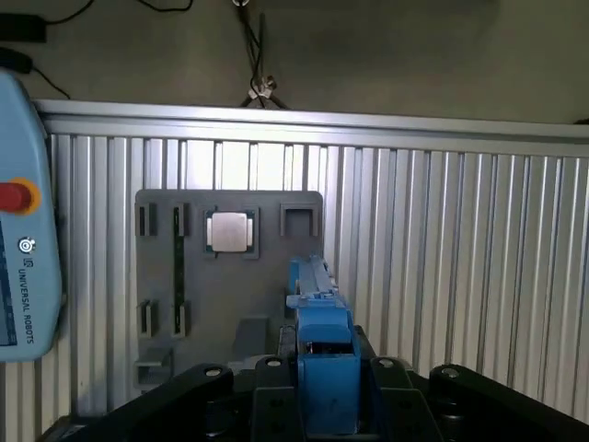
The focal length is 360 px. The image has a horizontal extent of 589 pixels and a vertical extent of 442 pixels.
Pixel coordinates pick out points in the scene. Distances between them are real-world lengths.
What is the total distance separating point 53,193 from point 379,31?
1169mm

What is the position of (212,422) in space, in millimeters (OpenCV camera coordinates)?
(-22, 53, 96)

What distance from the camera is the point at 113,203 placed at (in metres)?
0.403

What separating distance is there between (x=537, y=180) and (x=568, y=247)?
0.295ft

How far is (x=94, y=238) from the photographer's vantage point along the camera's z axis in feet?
1.319

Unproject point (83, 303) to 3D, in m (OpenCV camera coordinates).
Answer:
(-0.238, 0.088, 0.406)

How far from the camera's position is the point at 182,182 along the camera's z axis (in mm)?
404

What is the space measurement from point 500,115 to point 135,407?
1.461 meters

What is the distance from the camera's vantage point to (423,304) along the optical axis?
1.389ft

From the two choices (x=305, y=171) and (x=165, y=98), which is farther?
(x=165, y=98)

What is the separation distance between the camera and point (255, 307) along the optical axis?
0.409 m

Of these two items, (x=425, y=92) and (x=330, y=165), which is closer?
(x=330, y=165)

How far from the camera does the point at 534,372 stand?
434 mm

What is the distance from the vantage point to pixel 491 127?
0.416 m

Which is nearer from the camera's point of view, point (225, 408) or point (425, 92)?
point (225, 408)

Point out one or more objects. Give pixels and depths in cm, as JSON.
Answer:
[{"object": "disk", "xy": [321, 314], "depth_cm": 12.7}]

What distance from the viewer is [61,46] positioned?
117.9cm

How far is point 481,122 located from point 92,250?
1.531 feet
